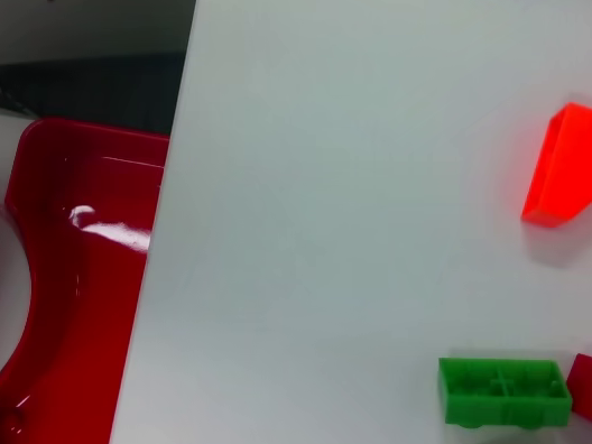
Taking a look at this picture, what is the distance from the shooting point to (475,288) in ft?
0.615

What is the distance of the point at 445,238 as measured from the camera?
0.190 meters

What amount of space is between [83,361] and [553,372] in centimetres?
51.3

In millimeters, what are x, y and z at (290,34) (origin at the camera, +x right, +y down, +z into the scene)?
(-1, -56, 202)

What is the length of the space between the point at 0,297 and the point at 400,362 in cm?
47.7

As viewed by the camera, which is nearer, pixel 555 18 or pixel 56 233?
pixel 555 18

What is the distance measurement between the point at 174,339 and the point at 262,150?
5.8 cm

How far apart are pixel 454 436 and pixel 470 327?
29mm

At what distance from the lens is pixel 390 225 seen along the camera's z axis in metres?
0.191

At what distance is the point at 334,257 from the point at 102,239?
493mm

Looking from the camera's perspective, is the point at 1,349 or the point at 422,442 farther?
the point at 1,349

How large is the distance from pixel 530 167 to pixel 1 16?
2.367 ft

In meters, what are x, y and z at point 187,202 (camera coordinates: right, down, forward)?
(-0.031, -0.006, 0.195)

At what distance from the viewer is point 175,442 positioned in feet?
0.605

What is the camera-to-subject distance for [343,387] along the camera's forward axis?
185 mm

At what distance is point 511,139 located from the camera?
0.194 metres

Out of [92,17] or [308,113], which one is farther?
[92,17]

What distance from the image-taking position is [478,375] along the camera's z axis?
0.177 metres

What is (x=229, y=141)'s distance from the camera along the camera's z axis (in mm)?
197

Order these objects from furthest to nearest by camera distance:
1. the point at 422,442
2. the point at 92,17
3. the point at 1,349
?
the point at 92,17 > the point at 1,349 > the point at 422,442

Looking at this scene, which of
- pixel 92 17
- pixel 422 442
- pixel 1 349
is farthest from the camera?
pixel 92 17

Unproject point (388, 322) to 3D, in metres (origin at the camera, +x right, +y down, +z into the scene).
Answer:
(0.026, 0.028, 0.187)

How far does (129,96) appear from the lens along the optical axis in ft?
3.120
